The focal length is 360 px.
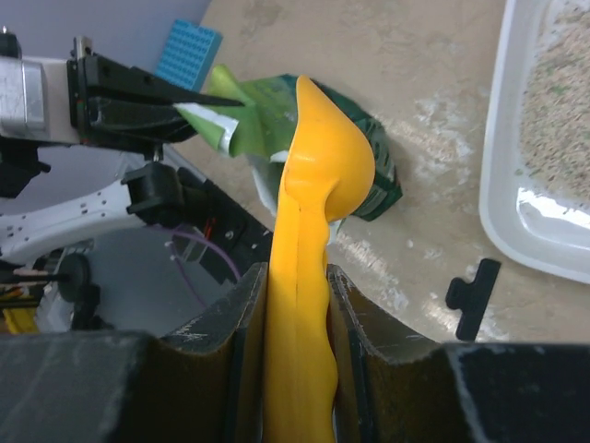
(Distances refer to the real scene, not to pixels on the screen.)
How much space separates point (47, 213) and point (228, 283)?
0.924ft

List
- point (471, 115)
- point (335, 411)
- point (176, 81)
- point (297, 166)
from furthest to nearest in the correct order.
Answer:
1. point (176, 81)
2. point (471, 115)
3. point (297, 166)
4. point (335, 411)

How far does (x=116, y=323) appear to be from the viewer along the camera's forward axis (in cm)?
74.6

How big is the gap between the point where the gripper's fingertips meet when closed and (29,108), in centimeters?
21.0

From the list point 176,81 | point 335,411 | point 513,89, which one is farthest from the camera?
point 176,81

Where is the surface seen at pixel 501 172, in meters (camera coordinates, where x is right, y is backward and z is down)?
(0.212, -0.384, -0.059)

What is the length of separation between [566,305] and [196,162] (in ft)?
1.966

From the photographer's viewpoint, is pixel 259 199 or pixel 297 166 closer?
pixel 297 166

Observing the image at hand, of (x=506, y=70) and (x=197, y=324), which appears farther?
(x=506, y=70)

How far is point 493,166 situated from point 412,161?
0.411 feet

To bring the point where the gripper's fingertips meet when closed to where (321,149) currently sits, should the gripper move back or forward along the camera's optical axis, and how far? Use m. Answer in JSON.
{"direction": "forward", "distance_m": 0.019}

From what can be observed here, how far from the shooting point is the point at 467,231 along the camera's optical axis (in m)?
0.433

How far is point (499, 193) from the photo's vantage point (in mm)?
382

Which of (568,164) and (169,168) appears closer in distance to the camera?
(568,164)

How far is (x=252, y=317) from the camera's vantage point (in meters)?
0.089

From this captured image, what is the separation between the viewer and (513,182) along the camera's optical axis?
409mm

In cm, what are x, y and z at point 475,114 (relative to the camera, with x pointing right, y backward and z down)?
(21.1, -43.9, -13.7)

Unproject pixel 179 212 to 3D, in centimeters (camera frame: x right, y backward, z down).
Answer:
(-18.5, -54.6, -2.2)

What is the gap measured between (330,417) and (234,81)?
321 mm

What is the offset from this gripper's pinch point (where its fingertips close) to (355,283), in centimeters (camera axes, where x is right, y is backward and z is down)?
(7.4, -35.1, 6.0)

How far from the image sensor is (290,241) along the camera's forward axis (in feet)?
0.454

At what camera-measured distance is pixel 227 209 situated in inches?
24.43

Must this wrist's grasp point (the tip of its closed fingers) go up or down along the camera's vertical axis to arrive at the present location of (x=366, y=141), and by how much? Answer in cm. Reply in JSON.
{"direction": "up", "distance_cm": 6.2}

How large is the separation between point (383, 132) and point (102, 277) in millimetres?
677

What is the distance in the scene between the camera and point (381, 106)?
503mm

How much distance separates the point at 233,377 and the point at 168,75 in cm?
77.2

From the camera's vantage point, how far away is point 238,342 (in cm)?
7.2
